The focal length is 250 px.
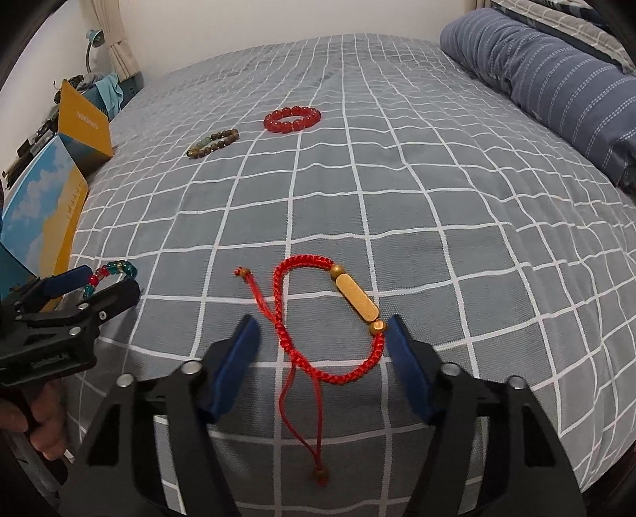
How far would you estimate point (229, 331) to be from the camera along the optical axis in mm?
115

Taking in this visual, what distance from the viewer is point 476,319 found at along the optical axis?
4.31 inches

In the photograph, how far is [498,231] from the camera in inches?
5.52

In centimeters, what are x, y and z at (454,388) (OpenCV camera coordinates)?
(4.1, 4.1, 6.2)

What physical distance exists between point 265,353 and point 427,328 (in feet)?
0.27

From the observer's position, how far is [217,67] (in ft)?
2.22

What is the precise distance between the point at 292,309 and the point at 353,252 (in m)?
0.05

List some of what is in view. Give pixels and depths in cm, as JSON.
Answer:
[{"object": "gold tube bead", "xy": [357, 298], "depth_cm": 12.0}]

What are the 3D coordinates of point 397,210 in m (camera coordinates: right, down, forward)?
(0.049, -0.033, 0.157)

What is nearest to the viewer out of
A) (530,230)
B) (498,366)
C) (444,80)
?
(498,366)

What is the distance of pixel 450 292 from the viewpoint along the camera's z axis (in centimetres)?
12.1

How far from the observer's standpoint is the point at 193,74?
692 millimetres

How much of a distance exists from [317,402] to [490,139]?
12.21 inches

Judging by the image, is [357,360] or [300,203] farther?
[300,203]

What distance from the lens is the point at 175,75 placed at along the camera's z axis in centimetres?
74.2

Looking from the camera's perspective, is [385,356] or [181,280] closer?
[385,356]

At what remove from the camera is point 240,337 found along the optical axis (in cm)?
9.3

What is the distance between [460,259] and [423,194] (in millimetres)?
58
